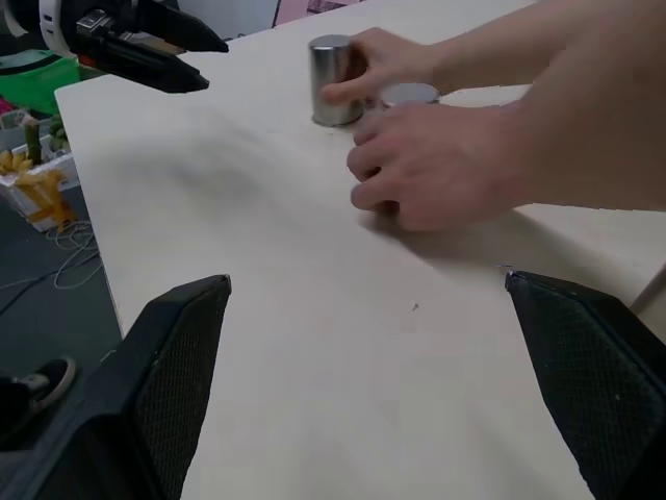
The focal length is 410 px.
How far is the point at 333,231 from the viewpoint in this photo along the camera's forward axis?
30.6 centimetres

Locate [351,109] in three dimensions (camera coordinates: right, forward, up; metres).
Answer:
(0.025, 0.426, 0.145)

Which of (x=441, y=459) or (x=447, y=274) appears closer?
(x=441, y=459)

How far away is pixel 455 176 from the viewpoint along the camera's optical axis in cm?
23.1

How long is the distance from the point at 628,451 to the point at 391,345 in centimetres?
16.6

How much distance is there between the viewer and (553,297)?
0.084 m

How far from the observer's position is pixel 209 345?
87 mm

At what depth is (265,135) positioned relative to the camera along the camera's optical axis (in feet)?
1.407

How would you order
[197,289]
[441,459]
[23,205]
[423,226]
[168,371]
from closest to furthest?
[168,371], [197,289], [441,459], [423,226], [23,205]

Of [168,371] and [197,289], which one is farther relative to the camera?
[197,289]

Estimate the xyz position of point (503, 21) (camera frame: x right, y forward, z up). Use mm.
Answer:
(136, 314, 176)

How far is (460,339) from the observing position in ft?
0.743

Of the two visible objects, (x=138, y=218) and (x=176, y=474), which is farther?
(x=138, y=218)

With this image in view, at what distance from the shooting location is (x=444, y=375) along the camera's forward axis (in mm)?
209

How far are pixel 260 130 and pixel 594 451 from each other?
0.418 meters

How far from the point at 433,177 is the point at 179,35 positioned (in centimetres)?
25.2

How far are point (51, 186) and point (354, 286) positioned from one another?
1.277 metres

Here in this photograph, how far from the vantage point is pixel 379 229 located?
0.303m

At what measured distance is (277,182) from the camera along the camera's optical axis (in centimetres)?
36.2

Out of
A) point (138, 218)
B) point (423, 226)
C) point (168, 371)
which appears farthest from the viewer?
point (138, 218)

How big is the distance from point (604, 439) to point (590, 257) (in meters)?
0.229

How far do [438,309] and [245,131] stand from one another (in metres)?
0.297

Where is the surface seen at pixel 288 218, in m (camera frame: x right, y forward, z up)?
(-0.030, 0.323, 0.025)
